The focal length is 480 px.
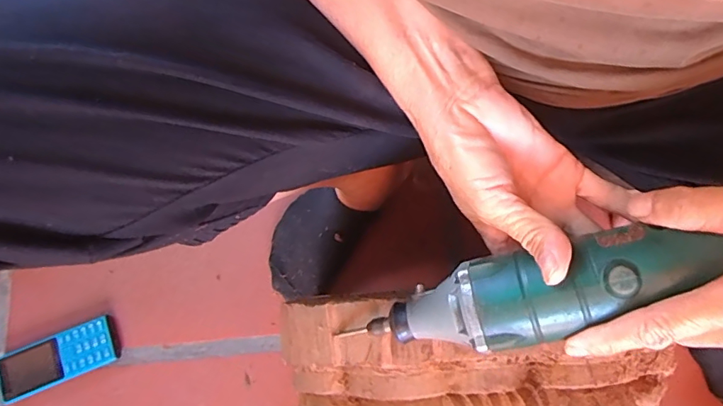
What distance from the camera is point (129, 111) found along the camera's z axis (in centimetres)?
21.3

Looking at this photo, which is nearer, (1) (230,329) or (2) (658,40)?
(2) (658,40)

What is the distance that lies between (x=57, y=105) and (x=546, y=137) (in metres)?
0.246

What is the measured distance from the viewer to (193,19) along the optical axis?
0.246 m

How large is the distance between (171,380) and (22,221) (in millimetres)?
378

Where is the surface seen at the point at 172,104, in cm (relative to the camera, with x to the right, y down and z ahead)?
(-8.9, -4.6, 22.8)

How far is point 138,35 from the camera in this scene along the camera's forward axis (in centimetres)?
22.6

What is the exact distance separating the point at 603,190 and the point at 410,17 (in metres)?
0.152

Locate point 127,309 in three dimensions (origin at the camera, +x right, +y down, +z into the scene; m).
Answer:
(-0.260, 0.118, 0.544)

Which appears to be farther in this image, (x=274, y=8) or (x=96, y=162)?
(x=274, y=8)

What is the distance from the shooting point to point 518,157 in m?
0.280

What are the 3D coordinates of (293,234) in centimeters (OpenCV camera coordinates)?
(-7.5, 3.4, 52.8)

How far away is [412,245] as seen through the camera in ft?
1.757

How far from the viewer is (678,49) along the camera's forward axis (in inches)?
9.18

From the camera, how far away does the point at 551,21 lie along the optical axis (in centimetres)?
24.1

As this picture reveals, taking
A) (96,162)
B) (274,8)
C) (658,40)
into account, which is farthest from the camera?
(274,8)

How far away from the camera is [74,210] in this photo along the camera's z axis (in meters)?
0.212

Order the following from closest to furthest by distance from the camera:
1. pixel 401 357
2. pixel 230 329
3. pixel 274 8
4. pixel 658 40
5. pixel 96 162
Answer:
pixel 96 162 < pixel 658 40 < pixel 274 8 < pixel 401 357 < pixel 230 329

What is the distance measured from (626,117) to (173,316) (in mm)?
491

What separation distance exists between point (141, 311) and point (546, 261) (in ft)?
1.544

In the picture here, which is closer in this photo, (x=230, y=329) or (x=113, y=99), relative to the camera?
(x=113, y=99)

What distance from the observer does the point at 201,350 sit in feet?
1.750

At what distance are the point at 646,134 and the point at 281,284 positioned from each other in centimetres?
37.1
